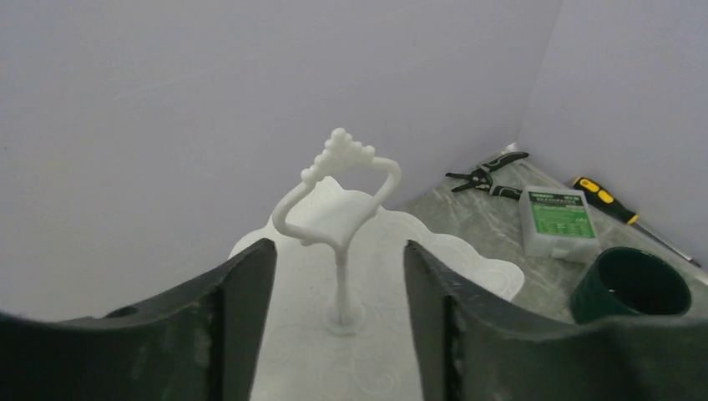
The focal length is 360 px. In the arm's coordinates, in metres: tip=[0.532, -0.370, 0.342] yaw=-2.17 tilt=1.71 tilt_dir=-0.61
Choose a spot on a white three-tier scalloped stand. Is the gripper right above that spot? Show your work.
White three-tier scalloped stand: pixel (337, 355)
Where the gripper would land: (345, 310)
Gap right in the image: about -0.003 m
Gap up in the image: about -0.022 m
Image right, in the arm's axes = (cos(yaw), sin(yaw)) = (cos(-2.17), sin(-2.17)) = (-0.564, -0.826)
Image up, in the arm's axes = (-sin(yaw), cos(yaw)) = (0.826, -0.564)
Move = gap right * image right + gap up * image up = -0.003 * (-0.564, -0.826) + (-0.022) * (0.826, -0.564) = (-0.016, 0.015) m
New position = tip + move = (0.532, -0.370) + (-0.016, 0.015) = (0.516, -0.355) m
Length of the move = sqrt((-0.016)^2 + 0.015^2) = 0.022 m
Lined up (within 0.02 m)? 0.022 >= 0.02, so no
